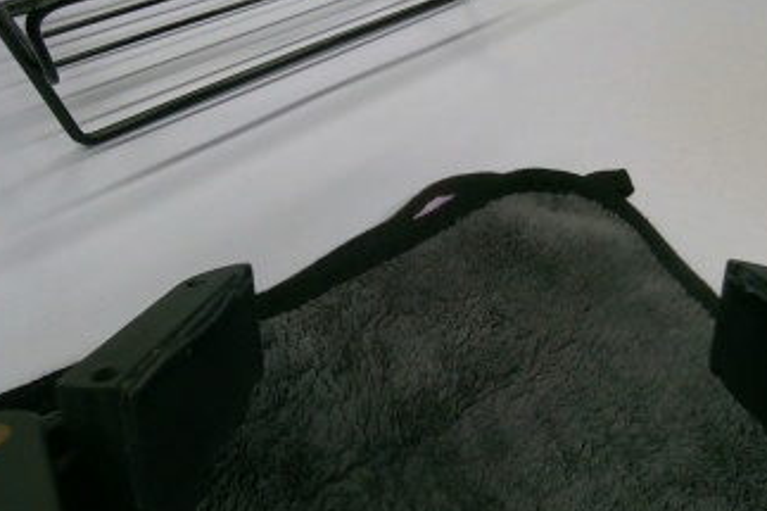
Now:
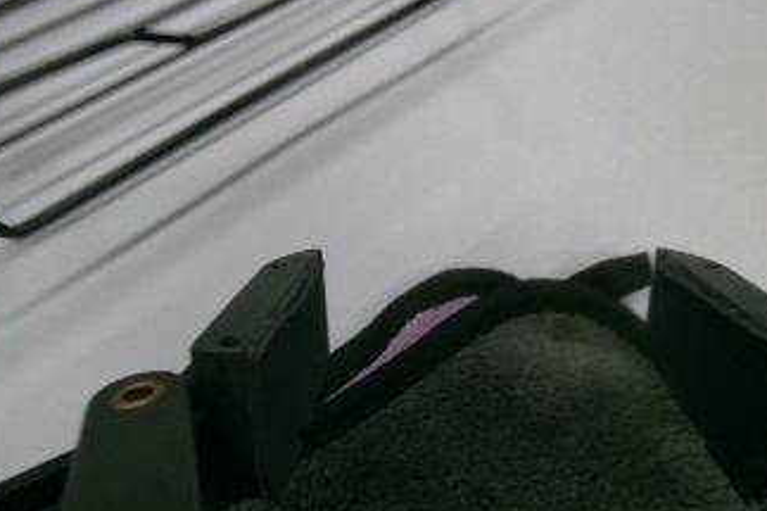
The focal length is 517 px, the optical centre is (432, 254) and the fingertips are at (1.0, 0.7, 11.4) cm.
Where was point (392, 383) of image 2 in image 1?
[418, 234]
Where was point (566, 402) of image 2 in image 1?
[564, 248]
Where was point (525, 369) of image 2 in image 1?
[530, 223]
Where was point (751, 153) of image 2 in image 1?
[708, 120]
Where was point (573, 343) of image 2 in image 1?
[568, 213]
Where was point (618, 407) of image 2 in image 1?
[607, 253]
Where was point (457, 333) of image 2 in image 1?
[471, 200]
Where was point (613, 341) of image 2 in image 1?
[601, 211]
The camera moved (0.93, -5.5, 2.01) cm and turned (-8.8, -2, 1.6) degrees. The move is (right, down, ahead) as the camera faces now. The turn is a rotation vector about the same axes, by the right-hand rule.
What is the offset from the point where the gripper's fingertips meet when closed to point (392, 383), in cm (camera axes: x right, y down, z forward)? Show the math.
Same point in image 1: (418, 234)
Lens distortion: small
Without the rotation = (418, 234) rotated by (8.8, 2, -1.6) degrees = (434, 154)
Shift in y = 154 - 383 = -229 px
Pixels from centre = 154 - 254 = -100 px
Depth = (focal length × move down - pixels from centre × move ahead) / shift = (517 × (-5.5) - (-100) × 2.01) / (-229) = (-2843.5 - (-201)) / (-229) = -2642.5 / (-229) = 11.5 cm
Right of the camera = (x - centre x) × depth / focal length = (392 - 432) × 11.5 / 517 = -0.9 cm
Down from the camera = (y - centre y) × depth / focal length = (383 - 254) × 11.5 / 517 = 2.9 cm
From the fingertips = (right, down, depth) - fingertips = (-0.9, 2.9, 11.5) - (1.0, 0.7, 11.4) = (-1.9, 2.2, 0.1) cm
Between the fingers? no
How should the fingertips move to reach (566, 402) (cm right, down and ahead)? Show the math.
Same point in image 1: (564, 248)
Lens distortion: small
Without the rotation = (564, 248) rotated by (8.8, 2, -1.6) degrees = (584, 163)
Shift in y = 163 - 402 = -239 px
Pixels from centre = 163 - 254 = -91 px
Depth = (focal length × move down - pixels from centre × move ahead) / shift = (517 × (-5.5) - (-91) × 2.01) / (-239) = (-2843.5 - (-182.91)) / (-239) = -2660.59 / (-239) = 11.1 cm
Right of the camera = (x - centre x) × depth / focal length = (566 - 432) × 11.1 / 517 = 2.9 cm
Down from the camera = (y - centre y) × depth / focal length = (402 - 254) × 11.1 / 517 = 3.2 cm
From the fingertips = (right, down, depth) - fingertips = (2.9, 3.2, 11.1) - (1.0, 0.7, 11.4) = (1.9, 2.5, -0.3) cm
Between the fingers? no
